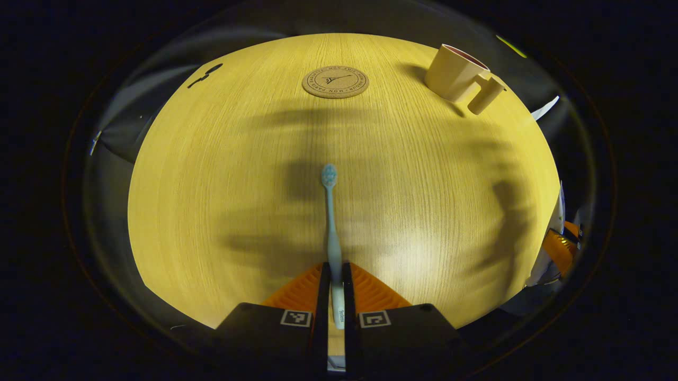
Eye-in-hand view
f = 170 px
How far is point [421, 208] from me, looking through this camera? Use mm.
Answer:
About 148 mm.
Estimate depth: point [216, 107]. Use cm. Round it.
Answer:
Around 18 cm.
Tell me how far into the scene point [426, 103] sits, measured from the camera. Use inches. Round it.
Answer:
About 7 in from the camera.
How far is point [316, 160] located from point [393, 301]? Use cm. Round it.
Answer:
About 15 cm apart.
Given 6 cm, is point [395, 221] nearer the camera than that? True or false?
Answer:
False.
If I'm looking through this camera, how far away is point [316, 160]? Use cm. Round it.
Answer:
The depth is 16 cm.
